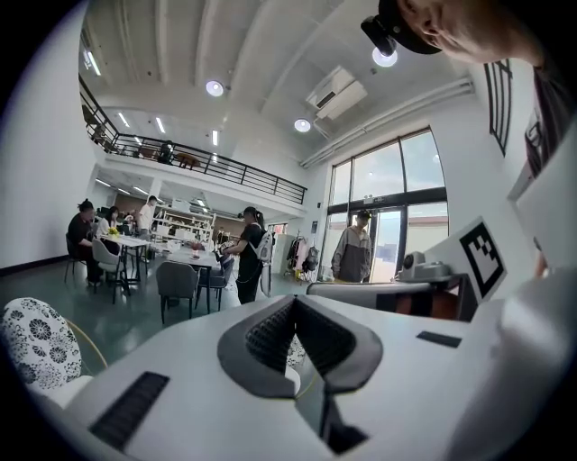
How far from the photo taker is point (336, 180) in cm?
464.5

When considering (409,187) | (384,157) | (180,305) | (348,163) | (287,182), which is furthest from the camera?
(287,182)

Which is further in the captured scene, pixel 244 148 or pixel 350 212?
pixel 244 148

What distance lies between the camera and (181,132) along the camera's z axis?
4.553m

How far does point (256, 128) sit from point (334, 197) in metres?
4.062

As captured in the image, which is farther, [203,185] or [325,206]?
[325,206]

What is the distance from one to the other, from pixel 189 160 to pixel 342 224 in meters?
5.469

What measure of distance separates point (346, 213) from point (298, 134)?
12.448ft

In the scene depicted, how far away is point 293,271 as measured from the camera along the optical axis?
471.8 centimetres

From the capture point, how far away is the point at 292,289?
3.498 meters

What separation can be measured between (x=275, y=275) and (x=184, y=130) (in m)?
7.516

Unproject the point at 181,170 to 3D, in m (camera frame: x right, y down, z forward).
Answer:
(-3.192, -1.741, 3.215)

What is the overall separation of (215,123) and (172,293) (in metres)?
6.102

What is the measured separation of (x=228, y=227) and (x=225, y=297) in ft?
20.305

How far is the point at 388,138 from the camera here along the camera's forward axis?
2813mm

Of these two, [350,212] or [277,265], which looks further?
[277,265]

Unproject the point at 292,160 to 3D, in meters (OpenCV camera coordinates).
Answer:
(0.125, -2.933, 5.431)

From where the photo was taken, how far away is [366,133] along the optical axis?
3227mm

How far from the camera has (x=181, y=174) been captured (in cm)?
322.5

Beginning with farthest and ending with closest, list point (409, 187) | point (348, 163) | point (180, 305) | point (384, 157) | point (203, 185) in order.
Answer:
1. point (348, 163)
2. point (203, 185)
3. point (384, 157)
4. point (409, 187)
5. point (180, 305)

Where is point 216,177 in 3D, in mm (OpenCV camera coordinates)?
(-2225, -1579, 3724)

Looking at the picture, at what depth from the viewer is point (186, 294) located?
3.724 feet

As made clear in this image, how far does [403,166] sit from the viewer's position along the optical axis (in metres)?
2.546
